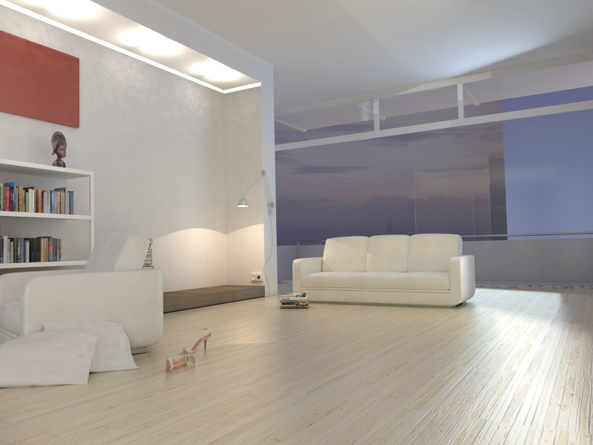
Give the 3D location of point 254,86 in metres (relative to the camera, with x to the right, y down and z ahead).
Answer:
(-0.64, -2.08, 7.84)

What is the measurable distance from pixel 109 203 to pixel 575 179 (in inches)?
268

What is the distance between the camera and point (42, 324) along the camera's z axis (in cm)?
307

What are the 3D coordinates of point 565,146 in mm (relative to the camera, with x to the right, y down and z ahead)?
(4198, -1180, 8015)

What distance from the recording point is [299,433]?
1.97 m

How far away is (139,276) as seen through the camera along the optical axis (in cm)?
348

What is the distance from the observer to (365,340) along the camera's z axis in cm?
387

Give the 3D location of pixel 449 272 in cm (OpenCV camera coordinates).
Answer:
(171, 56, 573)

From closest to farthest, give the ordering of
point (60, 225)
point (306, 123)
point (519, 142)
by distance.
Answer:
point (60, 225), point (519, 142), point (306, 123)

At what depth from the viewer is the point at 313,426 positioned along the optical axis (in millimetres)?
2035

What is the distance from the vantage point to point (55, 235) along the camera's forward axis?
5.49 metres

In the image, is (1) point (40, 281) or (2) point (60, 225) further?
(2) point (60, 225)

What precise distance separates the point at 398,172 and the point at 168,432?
13478mm

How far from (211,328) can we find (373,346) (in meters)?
1.64

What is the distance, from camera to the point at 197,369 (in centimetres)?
306

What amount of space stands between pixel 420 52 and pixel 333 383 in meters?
6.23

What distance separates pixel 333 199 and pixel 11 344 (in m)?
11.9

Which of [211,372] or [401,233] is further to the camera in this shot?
[401,233]

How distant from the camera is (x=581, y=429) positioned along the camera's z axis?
1940 millimetres

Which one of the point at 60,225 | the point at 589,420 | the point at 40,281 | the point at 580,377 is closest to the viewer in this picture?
the point at 589,420

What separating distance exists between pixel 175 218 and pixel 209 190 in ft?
2.81

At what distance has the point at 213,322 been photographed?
503 cm

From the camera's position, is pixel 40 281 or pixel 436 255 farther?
pixel 436 255
